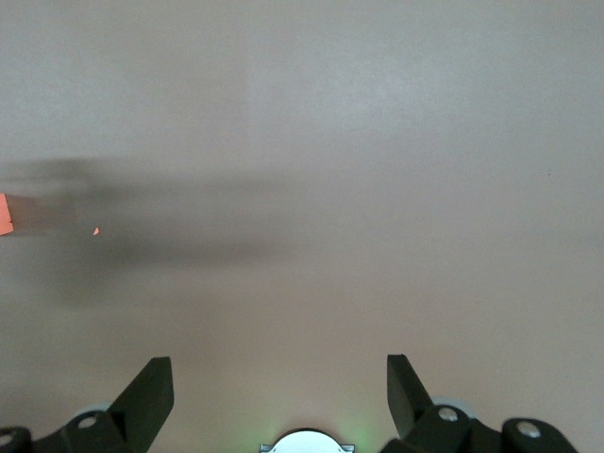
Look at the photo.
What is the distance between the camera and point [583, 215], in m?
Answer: The estimated depth of point [583, 215] from the camera is 0.597 meters.
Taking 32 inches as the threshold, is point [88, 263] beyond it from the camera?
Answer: no
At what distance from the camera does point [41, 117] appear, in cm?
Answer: From where the picture was taken, point [41, 117] is about 56.1 centimeters away.
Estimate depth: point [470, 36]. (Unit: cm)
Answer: Looking through the camera, point [470, 36] is about 52.9 centimeters away.
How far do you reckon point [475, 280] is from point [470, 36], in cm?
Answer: Taking depth into account, point [475, 280] and point [470, 36] are 38.8 centimeters apart.
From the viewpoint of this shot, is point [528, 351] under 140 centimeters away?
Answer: yes
